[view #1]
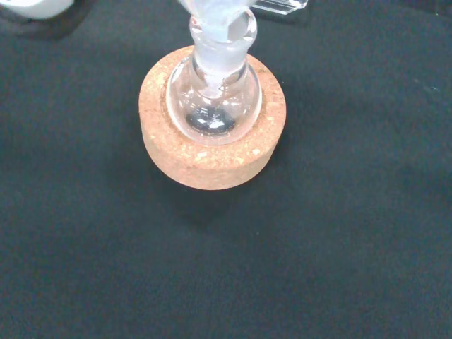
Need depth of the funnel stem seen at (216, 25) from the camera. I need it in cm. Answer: 17.0
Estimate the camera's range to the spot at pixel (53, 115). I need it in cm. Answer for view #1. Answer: 24.8
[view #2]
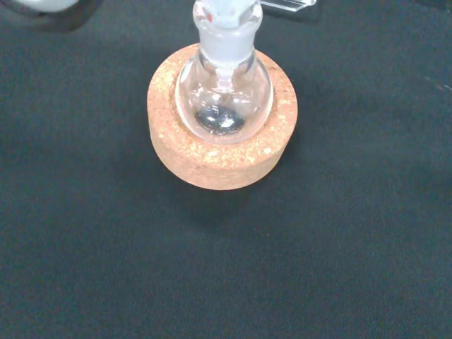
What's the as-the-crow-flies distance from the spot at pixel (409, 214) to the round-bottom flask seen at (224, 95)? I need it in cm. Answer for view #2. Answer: 12.4
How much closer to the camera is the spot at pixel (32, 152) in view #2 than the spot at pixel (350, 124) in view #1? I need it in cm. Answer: 3.8
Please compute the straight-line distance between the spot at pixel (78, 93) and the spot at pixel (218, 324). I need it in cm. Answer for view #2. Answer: 15.0
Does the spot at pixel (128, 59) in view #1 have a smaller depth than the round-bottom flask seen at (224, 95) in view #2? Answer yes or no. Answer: no
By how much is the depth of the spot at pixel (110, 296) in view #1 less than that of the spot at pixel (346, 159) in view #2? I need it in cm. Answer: 4.1
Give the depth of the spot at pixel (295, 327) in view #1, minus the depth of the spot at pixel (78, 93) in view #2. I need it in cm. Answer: -3.5
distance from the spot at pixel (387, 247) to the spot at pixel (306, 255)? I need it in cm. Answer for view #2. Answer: 4.5
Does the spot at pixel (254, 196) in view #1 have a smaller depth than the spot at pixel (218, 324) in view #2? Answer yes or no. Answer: no
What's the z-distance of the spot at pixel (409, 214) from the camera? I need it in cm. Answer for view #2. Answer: 24.1
